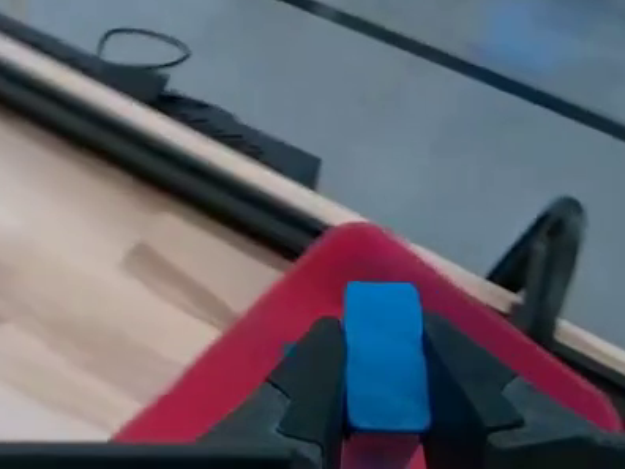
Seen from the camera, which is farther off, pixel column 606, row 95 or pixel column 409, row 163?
pixel column 606, row 95
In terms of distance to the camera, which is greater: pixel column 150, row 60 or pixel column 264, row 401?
pixel column 150, row 60
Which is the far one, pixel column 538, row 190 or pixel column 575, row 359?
pixel column 538, row 190
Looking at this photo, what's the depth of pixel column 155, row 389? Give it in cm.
23 cm
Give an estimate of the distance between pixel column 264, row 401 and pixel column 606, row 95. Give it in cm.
201 cm
